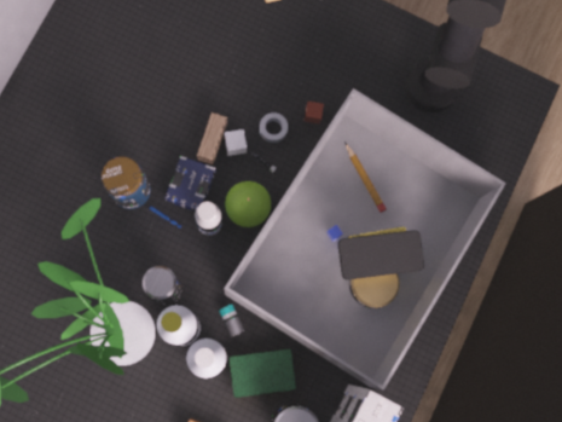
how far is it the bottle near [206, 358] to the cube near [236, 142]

0.40 m

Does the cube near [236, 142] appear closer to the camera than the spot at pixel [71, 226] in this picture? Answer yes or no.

no

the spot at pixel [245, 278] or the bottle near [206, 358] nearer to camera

the bottle near [206, 358]

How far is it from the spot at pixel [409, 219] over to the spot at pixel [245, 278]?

0.31 m

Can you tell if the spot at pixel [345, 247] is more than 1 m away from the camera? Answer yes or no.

yes

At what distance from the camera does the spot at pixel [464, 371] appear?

1.90 m

